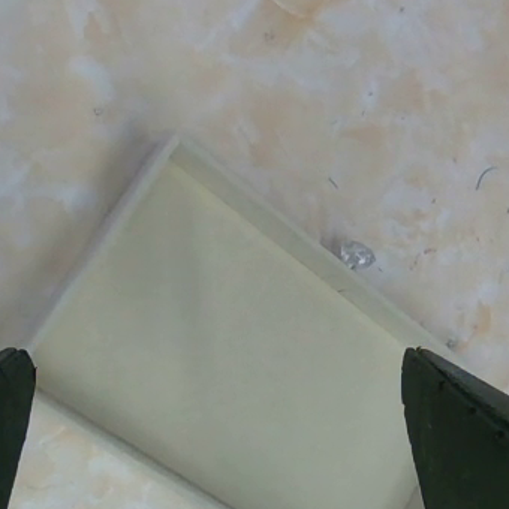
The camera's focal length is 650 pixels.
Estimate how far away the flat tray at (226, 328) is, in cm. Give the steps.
Actual size ≈ 13.2 cm
Edges: (198, 489), (344, 264)
Size in the image = sqrt((344 - 198)^2 + (489 - 264)^2) = 268 px
Distance from the camera = focal length * actual size / size in the image = 650 * 13.2 / 268 = 32.0 cm
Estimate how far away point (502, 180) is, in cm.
38.8
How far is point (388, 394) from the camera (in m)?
0.355
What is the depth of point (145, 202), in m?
0.309
